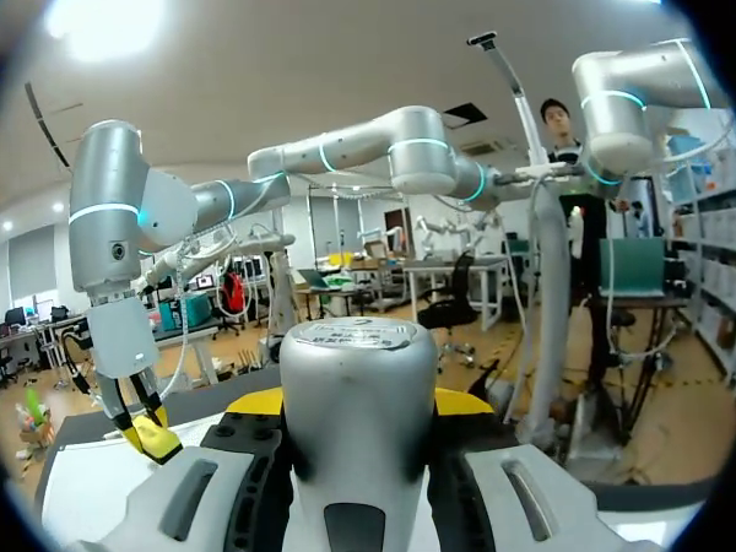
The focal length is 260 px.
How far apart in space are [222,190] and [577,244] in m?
0.98

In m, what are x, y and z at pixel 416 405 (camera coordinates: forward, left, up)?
(0.068, -0.014, -0.038)

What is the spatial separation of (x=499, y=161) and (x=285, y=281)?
412.8 cm

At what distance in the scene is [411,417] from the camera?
2.65 inches

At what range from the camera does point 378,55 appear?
1581 millimetres

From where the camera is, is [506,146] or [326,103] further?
[506,146]

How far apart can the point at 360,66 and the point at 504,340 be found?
9.668 ft

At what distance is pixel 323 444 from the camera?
64 mm

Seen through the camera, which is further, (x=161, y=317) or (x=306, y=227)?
(x=306, y=227)

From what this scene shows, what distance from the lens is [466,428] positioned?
0.07 m

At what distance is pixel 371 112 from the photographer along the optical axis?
259.4 cm

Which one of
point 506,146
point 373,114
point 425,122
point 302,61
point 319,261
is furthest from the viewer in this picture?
point 319,261

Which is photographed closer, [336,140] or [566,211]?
[336,140]

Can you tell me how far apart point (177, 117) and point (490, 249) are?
16.976 feet

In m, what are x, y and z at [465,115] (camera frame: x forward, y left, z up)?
(2.671, -1.238, 2.030)

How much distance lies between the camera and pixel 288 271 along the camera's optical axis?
2.17 metres

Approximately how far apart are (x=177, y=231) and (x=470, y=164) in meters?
0.63

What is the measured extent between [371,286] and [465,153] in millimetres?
3286

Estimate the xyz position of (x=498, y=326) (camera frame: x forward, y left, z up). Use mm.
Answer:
(2733, -1531, -592)

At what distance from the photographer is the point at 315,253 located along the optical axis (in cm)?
483.7

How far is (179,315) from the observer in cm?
110.9

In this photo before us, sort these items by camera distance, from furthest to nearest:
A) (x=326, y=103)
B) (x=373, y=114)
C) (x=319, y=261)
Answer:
(x=319, y=261) → (x=373, y=114) → (x=326, y=103)

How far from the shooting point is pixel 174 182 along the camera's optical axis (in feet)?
0.86
